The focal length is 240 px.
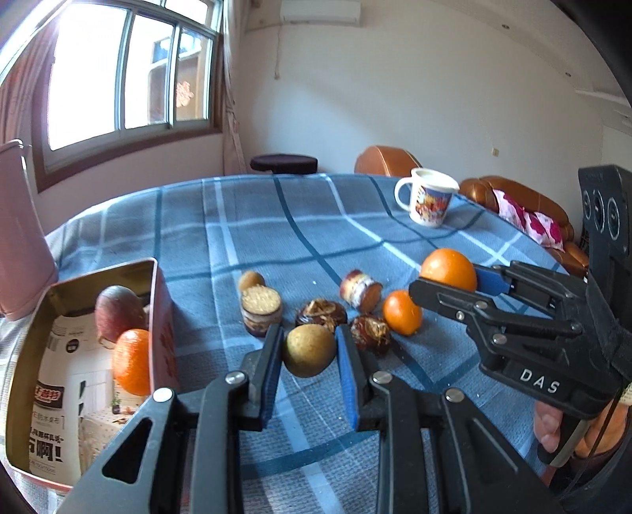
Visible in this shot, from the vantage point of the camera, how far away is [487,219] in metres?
0.394

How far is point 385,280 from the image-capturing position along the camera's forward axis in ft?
0.900

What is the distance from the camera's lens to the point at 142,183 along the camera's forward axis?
114.6 centimetres

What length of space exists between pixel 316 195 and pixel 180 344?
33.7cm

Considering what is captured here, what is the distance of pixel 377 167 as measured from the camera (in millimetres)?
1387

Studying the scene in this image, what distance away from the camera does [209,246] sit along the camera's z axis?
296 mm

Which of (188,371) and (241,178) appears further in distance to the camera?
(241,178)

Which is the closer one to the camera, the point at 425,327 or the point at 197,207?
the point at 425,327

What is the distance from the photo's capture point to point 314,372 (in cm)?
10.5

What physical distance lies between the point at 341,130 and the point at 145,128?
5.875ft

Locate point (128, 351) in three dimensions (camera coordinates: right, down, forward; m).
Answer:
(-0.117, 0.052, 0.118)

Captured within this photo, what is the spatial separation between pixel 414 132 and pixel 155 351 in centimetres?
266.5

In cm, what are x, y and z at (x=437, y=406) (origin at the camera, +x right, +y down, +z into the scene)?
(4.3, 4.6, 6.4)

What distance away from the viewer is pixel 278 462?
0.357 ft

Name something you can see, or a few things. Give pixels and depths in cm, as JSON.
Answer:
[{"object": "bench", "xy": [284, 164], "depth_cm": 188.3}, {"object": "tin", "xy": [156, 301], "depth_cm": 15.6}, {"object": "small brown fruit", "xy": [309, 350], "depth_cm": 10.3}]

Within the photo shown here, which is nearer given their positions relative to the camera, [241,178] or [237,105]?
[241,178]

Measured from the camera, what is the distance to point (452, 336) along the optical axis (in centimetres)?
20.0

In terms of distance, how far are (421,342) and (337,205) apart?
0.300 m
